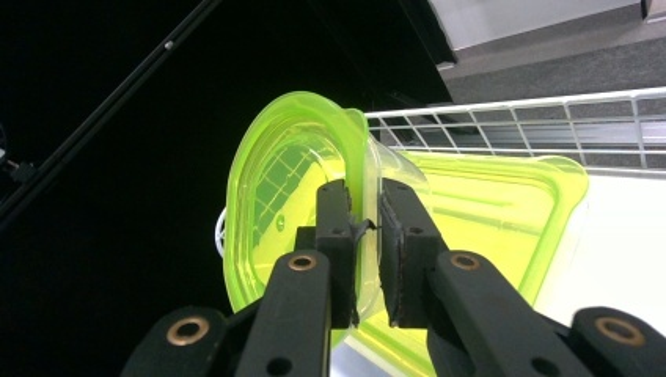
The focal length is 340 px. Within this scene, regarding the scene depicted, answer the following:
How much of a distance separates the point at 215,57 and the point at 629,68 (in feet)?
4.615

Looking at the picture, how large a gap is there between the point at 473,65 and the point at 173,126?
55.63 inches

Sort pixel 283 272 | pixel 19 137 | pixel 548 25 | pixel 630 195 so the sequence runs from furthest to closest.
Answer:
pixel 548 25
pixel 19 137
pixel 630 195
pixel 283 272

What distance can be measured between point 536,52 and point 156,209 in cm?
163.8

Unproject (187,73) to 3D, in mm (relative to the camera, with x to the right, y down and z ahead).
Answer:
(-460, -366, 1082)

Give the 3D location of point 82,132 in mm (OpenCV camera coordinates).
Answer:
(-686, -152, 930)

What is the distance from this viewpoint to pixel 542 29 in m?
1.516

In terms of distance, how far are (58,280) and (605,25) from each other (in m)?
2.087

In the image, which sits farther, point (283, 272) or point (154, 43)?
point (154, 43)

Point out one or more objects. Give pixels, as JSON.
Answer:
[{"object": "basket", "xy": [550, 118]}, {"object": "bowl", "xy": [275, 195]}, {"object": "square container", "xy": [503, 212]}]

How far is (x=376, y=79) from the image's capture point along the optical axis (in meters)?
1.597

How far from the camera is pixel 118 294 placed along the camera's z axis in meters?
1.061

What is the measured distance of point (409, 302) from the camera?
0.260 feet

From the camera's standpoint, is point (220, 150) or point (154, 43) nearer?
point (154, 43)

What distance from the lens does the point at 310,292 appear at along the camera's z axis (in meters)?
0.064

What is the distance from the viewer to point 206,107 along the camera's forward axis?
113.8cm

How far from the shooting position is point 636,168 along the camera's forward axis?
0.175 meters

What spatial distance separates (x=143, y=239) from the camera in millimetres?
1081
